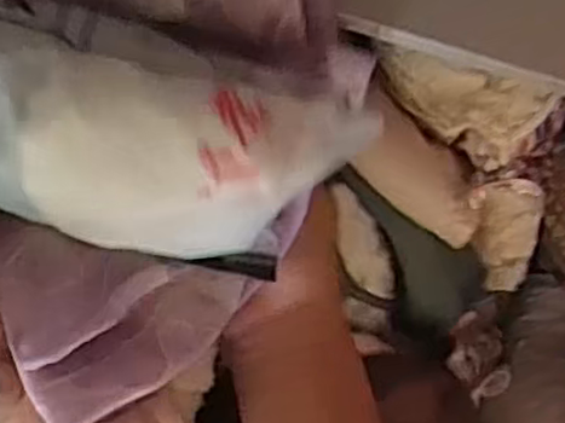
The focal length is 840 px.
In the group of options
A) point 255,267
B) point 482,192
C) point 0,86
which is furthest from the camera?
point 482,192

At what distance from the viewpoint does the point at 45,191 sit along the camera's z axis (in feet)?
0.868

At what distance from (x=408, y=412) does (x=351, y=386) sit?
0.091 meters

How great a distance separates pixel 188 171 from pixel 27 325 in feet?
0.333

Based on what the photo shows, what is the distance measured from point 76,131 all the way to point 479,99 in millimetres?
204

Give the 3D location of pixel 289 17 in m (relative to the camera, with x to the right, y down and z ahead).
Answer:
(0.002, -0.064, 0.278)

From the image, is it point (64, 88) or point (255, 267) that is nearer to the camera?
point (64, 88)

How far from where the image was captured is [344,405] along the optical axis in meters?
0.351

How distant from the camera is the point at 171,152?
256 millimetres

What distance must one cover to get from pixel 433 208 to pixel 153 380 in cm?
16.0

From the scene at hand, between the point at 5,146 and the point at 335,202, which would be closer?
the point at 5,146

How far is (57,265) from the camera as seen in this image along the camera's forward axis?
323 millimetres

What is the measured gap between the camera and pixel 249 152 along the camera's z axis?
26.0 cm

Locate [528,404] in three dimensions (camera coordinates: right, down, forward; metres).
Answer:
(0.134, 0.107, 0.484)

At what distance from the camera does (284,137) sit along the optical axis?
0.262m

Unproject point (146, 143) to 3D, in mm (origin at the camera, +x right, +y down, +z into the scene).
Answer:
(-42, -21, 253)

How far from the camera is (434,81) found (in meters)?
0.394

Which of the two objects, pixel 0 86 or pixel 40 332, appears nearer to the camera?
pixel 0 86

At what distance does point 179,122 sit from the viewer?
0.830 ft

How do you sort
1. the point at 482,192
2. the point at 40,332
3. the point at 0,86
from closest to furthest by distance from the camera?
the point at 0,86 < the point at 40,332 < the point at 482,192

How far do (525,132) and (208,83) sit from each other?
188 mm

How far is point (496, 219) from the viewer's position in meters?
0.415

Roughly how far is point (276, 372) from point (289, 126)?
140 millimetres
